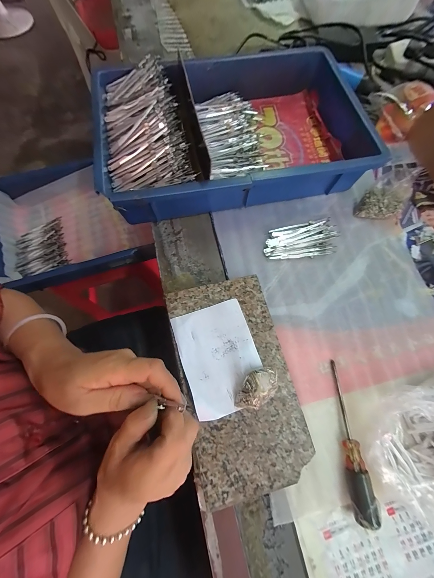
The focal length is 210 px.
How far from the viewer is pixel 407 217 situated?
375 mm

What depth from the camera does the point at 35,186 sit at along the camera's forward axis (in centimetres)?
53.5

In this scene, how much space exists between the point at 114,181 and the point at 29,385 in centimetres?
27.8

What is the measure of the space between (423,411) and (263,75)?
0.59 meters

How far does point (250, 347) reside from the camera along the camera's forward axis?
0.27 metres

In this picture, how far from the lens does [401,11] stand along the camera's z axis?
1.653 feet

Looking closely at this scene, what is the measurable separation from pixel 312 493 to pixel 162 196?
41.1cm

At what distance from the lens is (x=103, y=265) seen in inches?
19.01

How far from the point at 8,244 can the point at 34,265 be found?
8.2 cm

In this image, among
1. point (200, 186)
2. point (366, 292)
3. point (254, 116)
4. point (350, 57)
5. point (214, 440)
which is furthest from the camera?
point (350, 57)

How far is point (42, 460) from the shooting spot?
0.20 metres

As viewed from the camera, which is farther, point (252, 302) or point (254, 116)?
point (254, 116)

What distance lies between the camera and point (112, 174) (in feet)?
1.02

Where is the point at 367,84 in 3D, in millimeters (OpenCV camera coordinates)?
(305, -414, 431)

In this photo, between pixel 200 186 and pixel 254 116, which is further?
pixel 254 116

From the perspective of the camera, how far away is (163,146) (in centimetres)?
29.4

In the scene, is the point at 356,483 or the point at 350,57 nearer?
the point at 356,483

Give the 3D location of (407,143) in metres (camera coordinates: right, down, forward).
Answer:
(0.377, -0.288, 0.422)

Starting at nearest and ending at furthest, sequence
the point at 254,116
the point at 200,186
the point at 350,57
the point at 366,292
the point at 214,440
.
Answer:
the point at 214,440 < the point at 200,186 < the point at 366,292 < the point at 254,116 < the point at 350,57

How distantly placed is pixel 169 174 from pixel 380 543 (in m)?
0.52

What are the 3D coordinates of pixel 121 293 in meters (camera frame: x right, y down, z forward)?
(-0.472, 0.024, 1.057)

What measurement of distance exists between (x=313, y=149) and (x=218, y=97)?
0.21 m

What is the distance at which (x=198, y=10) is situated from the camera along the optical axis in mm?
587
